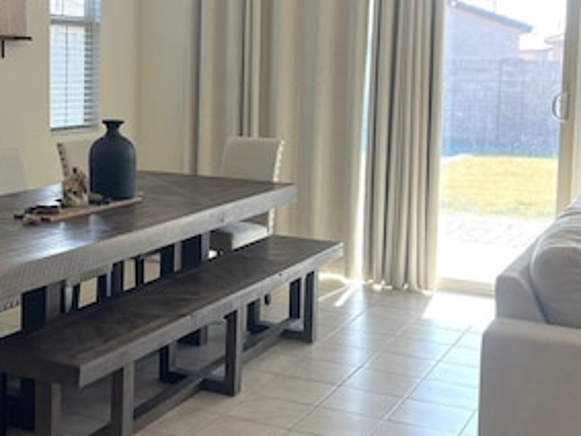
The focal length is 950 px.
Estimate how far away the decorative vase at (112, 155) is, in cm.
432.4
